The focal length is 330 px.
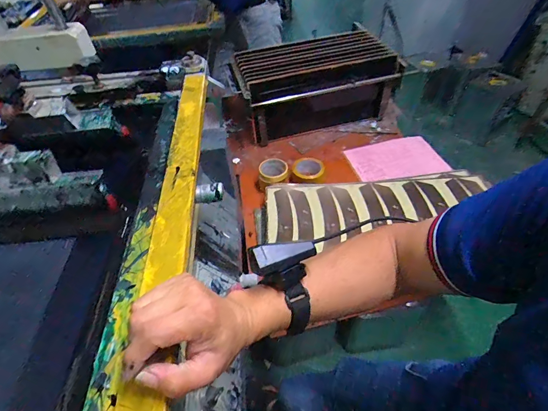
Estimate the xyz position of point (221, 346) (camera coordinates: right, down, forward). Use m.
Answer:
(-0.045, 0.121, 0.280)

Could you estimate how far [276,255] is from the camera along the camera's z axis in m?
0.346

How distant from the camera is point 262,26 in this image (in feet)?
4.912

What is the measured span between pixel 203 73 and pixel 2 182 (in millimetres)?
387

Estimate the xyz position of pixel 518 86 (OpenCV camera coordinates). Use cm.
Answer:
(129.5, -63.0, 173.7)

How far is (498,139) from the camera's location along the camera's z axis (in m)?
1.835

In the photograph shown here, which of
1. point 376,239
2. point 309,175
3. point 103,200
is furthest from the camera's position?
point 309,175

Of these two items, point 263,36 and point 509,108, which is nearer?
point 263,36

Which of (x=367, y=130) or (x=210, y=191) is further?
(x=367, y=130)

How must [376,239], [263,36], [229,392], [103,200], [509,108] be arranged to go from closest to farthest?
[376,239]
[103,200]
[229,392]
[263,36]
[509,108]

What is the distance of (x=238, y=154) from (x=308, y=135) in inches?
10.35

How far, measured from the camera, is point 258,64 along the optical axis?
1155 mm

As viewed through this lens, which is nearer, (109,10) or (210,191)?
(210,191)

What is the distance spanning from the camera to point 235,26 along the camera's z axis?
4.934 ft

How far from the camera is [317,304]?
1.186ft

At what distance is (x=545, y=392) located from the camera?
508 millimetres

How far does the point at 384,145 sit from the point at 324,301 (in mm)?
878

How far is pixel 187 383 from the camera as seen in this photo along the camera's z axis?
26.0 cm

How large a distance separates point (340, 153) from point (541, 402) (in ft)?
2.766

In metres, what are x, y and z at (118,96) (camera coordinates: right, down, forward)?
(-0.305, -0.215, 0.640)

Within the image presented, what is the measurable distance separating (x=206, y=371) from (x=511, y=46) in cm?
207.9

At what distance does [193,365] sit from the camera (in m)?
0.267

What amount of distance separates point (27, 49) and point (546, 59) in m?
2.162
